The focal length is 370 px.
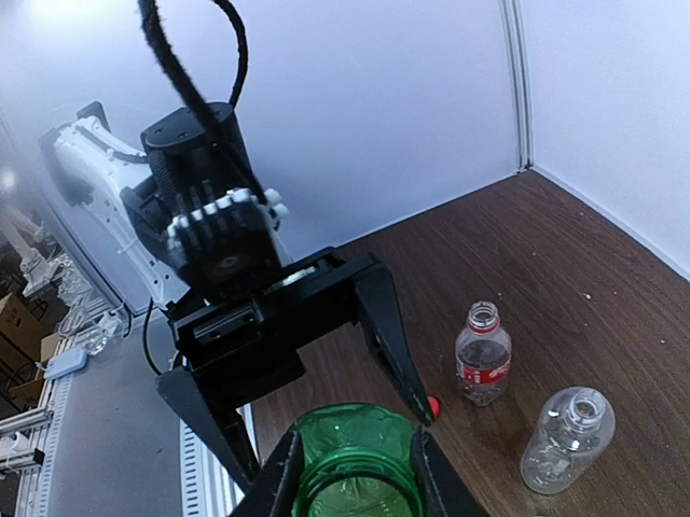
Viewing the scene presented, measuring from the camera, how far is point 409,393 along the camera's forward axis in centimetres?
15.8

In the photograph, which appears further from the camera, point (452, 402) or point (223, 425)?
point (452, 402)

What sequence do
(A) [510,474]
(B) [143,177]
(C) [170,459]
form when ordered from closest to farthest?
(B) [143,177] → (A) [510,474] → (C) [170,459]

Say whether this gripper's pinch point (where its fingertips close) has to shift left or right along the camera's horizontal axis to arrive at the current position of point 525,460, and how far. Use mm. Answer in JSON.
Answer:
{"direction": "right", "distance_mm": 179}

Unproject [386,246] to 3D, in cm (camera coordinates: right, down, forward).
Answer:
(6.9, -1.9, 69.3)

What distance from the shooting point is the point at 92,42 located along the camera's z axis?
1.401 ft

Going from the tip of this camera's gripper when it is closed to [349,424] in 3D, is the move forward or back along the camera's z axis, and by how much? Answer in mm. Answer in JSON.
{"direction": "forward", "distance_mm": 28}

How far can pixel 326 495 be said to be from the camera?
0.09 meters

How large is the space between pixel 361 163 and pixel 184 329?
584 mm

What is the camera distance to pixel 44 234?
0.99 metres

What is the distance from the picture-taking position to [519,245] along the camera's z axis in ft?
1.95

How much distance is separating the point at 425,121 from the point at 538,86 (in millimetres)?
269

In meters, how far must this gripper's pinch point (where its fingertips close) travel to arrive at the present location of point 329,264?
0.11

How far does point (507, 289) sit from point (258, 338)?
45.1 cm

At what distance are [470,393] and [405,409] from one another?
0.09 metres

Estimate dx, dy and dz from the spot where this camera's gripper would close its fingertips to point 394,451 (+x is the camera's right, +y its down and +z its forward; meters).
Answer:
(0.012, 0.007, 0.011)

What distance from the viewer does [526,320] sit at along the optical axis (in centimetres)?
47.8

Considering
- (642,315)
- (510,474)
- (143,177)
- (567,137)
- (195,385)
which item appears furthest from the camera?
(567,137)

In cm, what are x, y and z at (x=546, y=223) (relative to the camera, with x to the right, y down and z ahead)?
(36.6, -6.1, 61.5)

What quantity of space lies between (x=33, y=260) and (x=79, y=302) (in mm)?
412

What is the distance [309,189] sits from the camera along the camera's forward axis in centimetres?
70.0

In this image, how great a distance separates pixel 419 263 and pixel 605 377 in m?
0.36

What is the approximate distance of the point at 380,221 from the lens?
78.9cm

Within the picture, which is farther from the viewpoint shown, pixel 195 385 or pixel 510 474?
pixel 510 474

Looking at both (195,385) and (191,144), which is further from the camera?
(191,144)

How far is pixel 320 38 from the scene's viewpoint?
1.807 ft

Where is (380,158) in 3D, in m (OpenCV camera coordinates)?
(0.059, -0.193, 0.709)
